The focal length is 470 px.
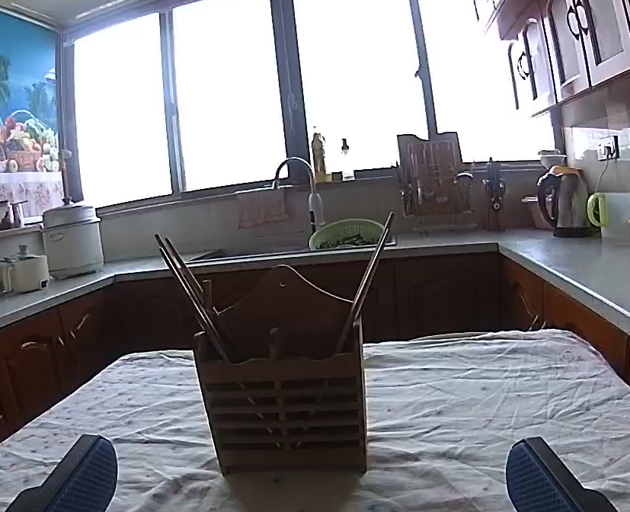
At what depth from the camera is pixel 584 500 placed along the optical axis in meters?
0.068

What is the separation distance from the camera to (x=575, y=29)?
43.30 inches

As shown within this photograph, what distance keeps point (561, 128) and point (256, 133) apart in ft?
4.952

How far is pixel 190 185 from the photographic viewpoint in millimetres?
2386

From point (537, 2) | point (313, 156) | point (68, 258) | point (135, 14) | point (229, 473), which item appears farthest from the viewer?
point (135, 14)

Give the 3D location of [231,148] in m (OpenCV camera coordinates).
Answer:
(-0.418, -0.553, 2.327)

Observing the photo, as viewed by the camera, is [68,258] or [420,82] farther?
[420,82]

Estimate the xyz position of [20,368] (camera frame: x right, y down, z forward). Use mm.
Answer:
(-857, 306, 1139)

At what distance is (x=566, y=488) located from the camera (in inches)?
2.87

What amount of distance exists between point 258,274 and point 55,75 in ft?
6.092

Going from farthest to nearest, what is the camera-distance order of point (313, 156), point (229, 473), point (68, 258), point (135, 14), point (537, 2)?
point (135, 14) → point (313, 156) → point (68, 258) → point (537, 2) → point (229, 473)

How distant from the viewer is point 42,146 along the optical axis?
2.186m

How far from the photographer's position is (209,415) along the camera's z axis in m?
0.396

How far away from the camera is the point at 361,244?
5.813 ft

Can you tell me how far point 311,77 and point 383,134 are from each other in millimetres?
461

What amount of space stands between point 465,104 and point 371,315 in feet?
3.986

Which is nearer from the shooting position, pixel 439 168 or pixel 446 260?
pixel 446 260

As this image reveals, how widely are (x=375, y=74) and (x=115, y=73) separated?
1.437 m

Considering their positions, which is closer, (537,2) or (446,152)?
(537,2)

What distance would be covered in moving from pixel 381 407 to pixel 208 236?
5.864ft

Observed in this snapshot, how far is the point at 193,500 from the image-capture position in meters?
0.357

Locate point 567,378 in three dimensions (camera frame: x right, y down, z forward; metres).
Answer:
(0.312, 0.144, 0.505)

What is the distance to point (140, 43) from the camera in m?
2.313
